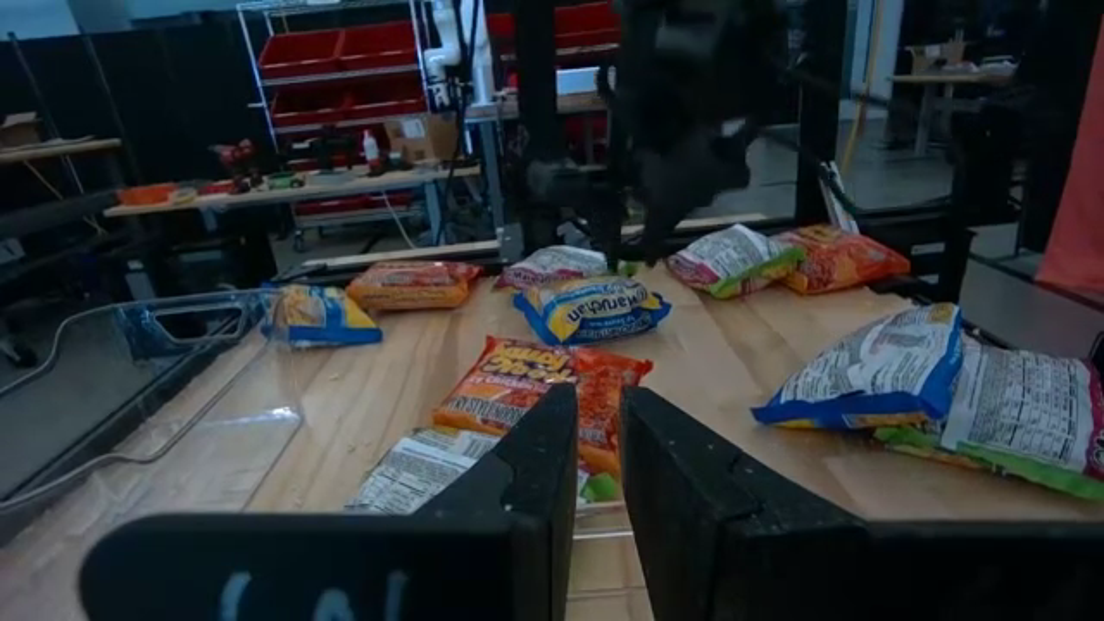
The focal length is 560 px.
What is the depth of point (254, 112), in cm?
384.1
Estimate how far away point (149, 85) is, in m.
3.67
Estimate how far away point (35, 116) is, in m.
3.57
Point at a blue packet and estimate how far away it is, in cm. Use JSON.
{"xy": [875, 382], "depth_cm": 34.5}
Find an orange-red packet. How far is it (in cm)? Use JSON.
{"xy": [401, 285], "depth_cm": 66.2}
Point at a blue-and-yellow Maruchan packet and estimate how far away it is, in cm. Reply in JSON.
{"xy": [580, 311], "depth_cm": 52.2}
